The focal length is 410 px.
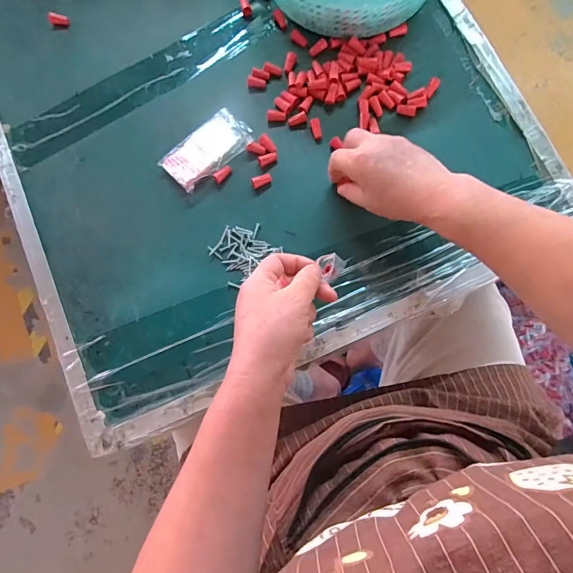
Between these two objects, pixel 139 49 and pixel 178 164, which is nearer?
pixel 178 164

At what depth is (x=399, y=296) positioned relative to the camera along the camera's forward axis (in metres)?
0.450

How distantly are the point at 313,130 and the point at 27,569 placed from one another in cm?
131.3

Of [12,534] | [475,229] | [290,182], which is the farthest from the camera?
[12,534]

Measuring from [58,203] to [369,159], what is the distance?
0.361 m

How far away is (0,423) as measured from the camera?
45.94 inches

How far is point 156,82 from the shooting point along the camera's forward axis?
516 millimetres

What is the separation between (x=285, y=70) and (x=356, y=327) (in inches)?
12.79

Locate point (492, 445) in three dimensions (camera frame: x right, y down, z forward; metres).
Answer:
(0.163, 0.126, 0.328)

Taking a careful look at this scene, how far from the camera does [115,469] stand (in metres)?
1.138

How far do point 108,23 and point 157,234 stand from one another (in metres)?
0.299

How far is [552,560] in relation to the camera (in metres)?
0.154

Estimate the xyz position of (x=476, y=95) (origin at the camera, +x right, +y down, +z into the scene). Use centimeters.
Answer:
(22.9, -23.0, 49.9)

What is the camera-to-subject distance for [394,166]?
15.14 inches

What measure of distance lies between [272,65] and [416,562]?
1.694 feet

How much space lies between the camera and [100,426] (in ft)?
1.427

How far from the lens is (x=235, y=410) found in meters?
0.294

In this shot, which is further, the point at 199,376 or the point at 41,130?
the point at 41,130

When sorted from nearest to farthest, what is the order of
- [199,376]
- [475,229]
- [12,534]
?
[475,229] < [199,376] < [12,534]

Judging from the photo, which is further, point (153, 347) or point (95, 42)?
point (95, 42)

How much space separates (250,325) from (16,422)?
1180mm

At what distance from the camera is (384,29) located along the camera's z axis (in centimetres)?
49.2

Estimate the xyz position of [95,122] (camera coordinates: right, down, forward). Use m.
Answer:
(-0.231, -0.199, 0.502)
